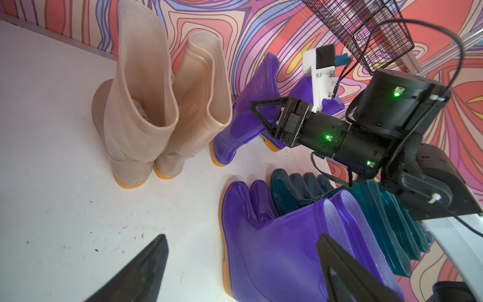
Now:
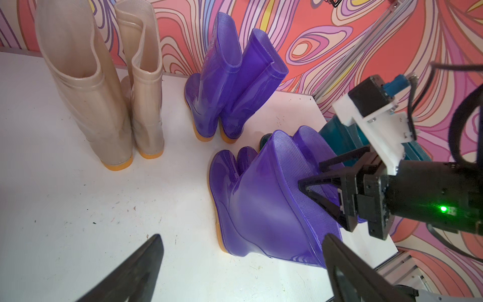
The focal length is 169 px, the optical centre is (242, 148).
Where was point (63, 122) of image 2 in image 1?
[76, 123]
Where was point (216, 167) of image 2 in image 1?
[231, 200]
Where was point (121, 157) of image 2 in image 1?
[140, 178]
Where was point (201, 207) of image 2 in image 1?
[210, 241]
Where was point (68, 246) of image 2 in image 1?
[63, 278]
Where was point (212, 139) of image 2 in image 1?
[227, 165]
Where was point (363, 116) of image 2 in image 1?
moved
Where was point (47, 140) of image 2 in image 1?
[55, 141]
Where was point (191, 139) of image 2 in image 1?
[206, 162]
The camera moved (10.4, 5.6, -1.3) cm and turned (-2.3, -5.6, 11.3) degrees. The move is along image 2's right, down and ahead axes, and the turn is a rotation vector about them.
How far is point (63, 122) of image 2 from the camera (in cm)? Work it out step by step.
In image 1: (76, 123)
Lens distortion: small
Without the rotation = (76, 123) rotated by (2.3, 5.6, -11.3) degrees = (103, 147)
Parallax in x = 103 − 63 = 40 px
Pixels from centre = 103 − 242 = -139 px
Depth = (focal length × move right − pixels from centre × move ahead) / parallax = (169 × 10.4 − (-139) × (-1.3)) / 40 = (1757.6 − 180.7) / 40 = 1576.9 / 40 = 39.4 cm
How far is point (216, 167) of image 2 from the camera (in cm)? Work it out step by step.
In image 1: (231, 200)
Lens distortion: small
Without the rotation = (231, 200) rotated by (2.3, 5.6, -11.3) degrees = (257, 192)
Parallax in x = 257 − 216 = 41 px
Pixels from centre = 257 − 242 = 15 px
Depth = (focal length × move right − pixels from centre × move ahead) / parallax = (169 × 10.4 − 15 × (-1.3)) / 41 = (1757.6 − (-19.5)) / 41 = 1777.1 / 41 = 43.3 cm
